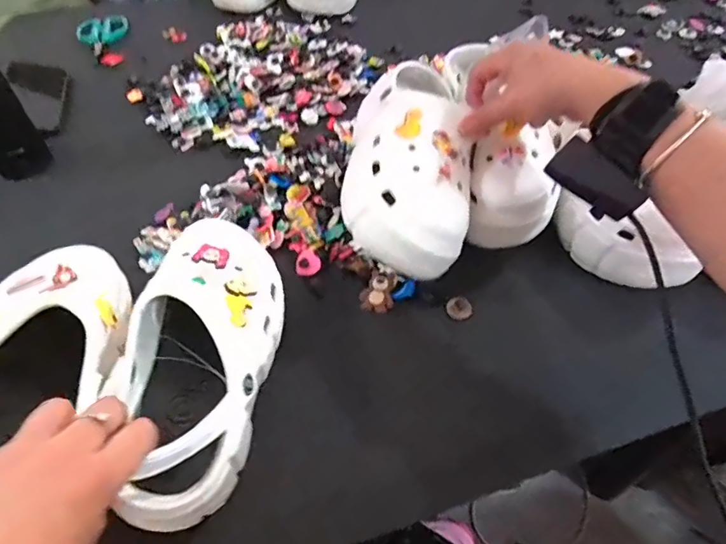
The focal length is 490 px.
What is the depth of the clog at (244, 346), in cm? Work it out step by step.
Edge pixels: (233, 223), (146, 530)
True span: about 24.7 cm
Span in the image = sqrt((233 - 146)^2 + (530 - 223)^2) = 319 px
Depth = focal length * true span / span in the image = 490 * 24.7 / 319 = 37.9 cm
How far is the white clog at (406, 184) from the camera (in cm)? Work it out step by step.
Edge pixels: (411, 61), (406, 276)
True span: about 21.0 cm
Span in the image = sqrt((411 - 406)^2 + (276 - 61)^2) = 215 px
Depth = focal length * true span / span in the image = 490 * 21.0 / 215 = 47.9 cm
